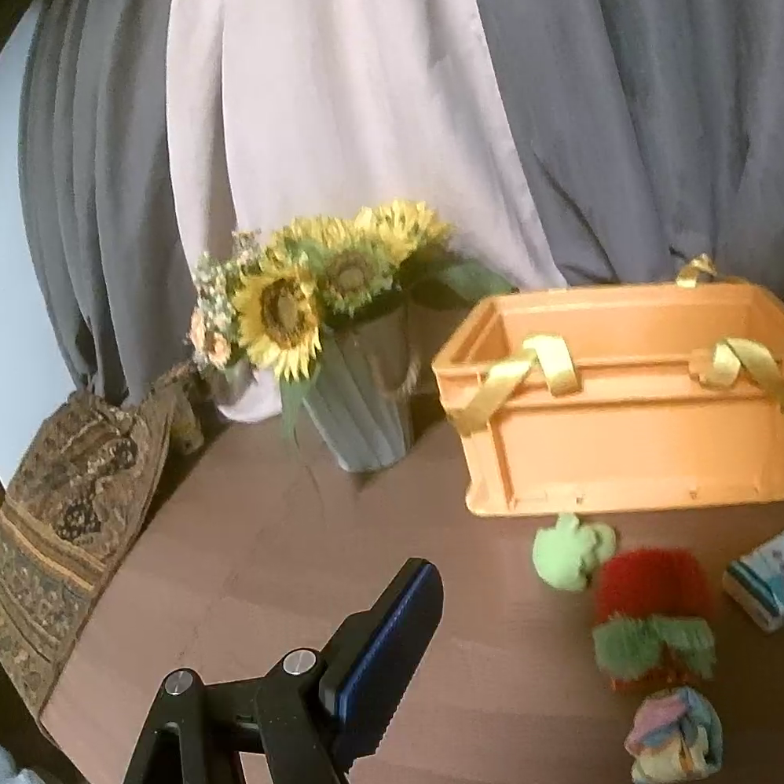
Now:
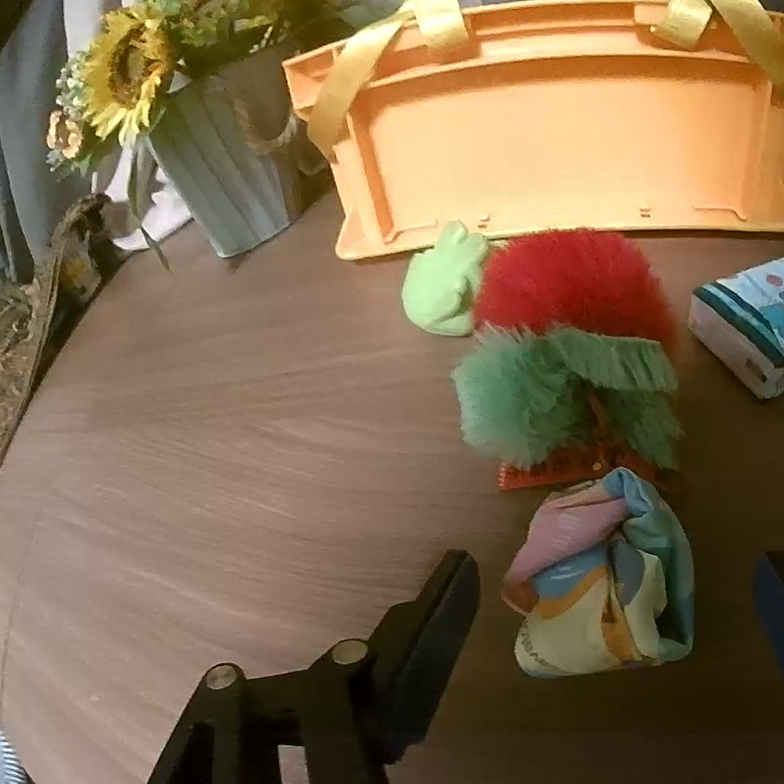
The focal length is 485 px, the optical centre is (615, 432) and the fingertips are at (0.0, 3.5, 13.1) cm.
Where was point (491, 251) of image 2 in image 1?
[602, 548]
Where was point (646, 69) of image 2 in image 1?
[696, 401]
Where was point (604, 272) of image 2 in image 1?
[677, 582]
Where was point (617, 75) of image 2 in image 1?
[676, 405]
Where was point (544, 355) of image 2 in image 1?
[647, 631]
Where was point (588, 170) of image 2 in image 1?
[655, 467]
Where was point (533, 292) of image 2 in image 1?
[639, 594]
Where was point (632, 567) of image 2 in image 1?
[692, 731]
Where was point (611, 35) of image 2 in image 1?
[673, 378]
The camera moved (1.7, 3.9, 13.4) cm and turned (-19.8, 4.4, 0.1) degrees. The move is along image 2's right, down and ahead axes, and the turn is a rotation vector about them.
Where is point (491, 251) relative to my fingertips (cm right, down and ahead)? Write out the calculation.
Same point in image 1: (602, 548)
Lens distortion: too large to triangulate
Depth ~ 20.1 cm
Right of the camera ~ -5.5 cm
Down from the camera ~ -8.1 cm
From the fingertips = (right, down, depth) - fingertips = (-5.5, -8.1, 20.1) - (0.0, 3.5, 13.1) = (-5.5, -11.6, 7.0) cm
Is that point where the fingertips would close? no
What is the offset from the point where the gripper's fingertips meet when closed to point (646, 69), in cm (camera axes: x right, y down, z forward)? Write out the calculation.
Same point in image 1: (696, 401)
Lens distortion: too large to triangulate
Depth ~ 18.8 cm
Right of the camera ~ 1.6 cm
Down from the camera ~ -17.8 cm
From the fingertips = (right, down, depth) - fingertips = (1.6, -17.8, 18.8) - (0.0, 3.5, 13.1) = (1.6, -21.3, 5.7) cm
Is that point where the fingertips would close? no
